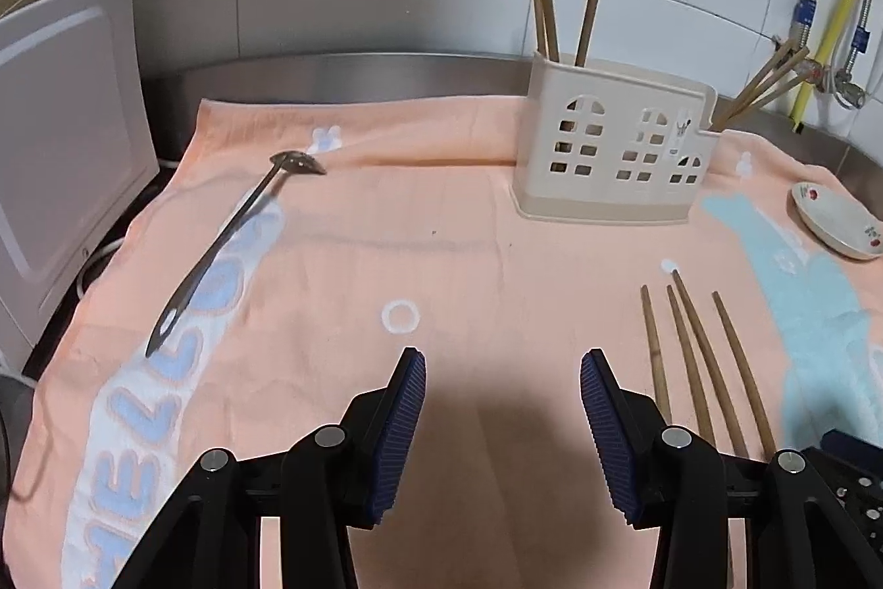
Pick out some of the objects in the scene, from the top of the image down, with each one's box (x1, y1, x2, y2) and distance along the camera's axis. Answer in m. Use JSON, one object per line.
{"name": "white plastic utensil holder", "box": [513, 53, 719, 224], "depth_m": 0.324}
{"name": "metal ladle", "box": [145, 150, 326, 357], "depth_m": 0.333}
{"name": "wooden chopstick", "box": [672, 270, 749, 458], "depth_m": 0.227}
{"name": "wooden chopstick", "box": [667, 284, 715, 446], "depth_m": 0.213}
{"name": "wooden chopstick", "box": [641, 285, 672, 424], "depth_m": 0.235}
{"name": "wooden chopstick", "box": [712, 291, 777, 462], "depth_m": 0.222}

